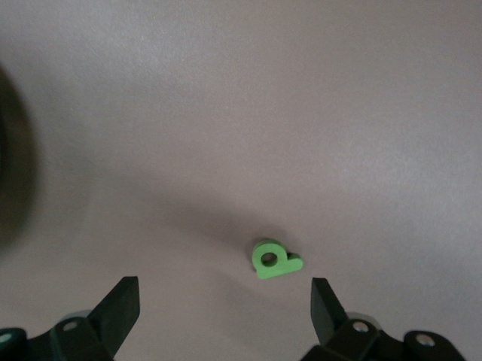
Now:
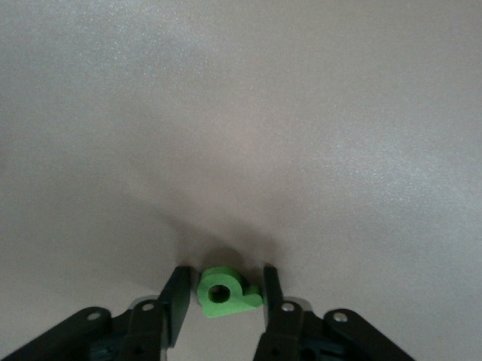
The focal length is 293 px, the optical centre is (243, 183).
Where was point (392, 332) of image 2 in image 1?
[405, 287]
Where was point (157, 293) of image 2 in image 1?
[222, 261]
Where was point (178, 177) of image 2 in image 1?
[236, 173]
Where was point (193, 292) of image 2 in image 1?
[249, 259]
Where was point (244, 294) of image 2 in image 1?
[288, 259]
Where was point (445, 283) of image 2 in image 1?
[444, 246]
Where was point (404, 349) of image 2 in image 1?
[416, 301]
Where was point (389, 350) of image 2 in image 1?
on the gripper
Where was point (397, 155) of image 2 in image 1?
[398, 148]
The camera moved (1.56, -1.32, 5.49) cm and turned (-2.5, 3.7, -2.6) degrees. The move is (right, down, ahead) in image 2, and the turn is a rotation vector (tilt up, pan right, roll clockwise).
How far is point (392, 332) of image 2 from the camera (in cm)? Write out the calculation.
Match in image 1: (405, 287)
Lens distortion: small
Without the rotation = (405, 287) rotated by (2.5, -3.7, 2.6) degrees = (375, 276)
Parallax in y = 276 - 332 = -56 px
Pixels from centre = 276 - 183 = 93 px
Depth = (focal length * move down - pixels from centre * move ahead) / parallax = (293 * (-1.32) - 93 * 5.49) / (-56) = (-386.76 - 510.57) / (-56) = -897.33 / (-56) = 16.0 cm
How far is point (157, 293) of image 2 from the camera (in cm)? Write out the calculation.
Match in image 1: (222, 261)
Lens distortion: small
Without the rotation = (222, 261) rotated by (2.5, -3.7, 2.6) degrees = (200, 247)
Parallax in y = 247 - 293 = -46 px
Pixels from centre = 247 - 183 = 64 px
Depth = (focal length * move down - pixels from centre * move ahead) / parallax = (293 * (-1.32) - 64 * 5.49) / (-46) = (-386.76 - 351.36) / (-46) = -738.12 / (-46) = 16.0 cm
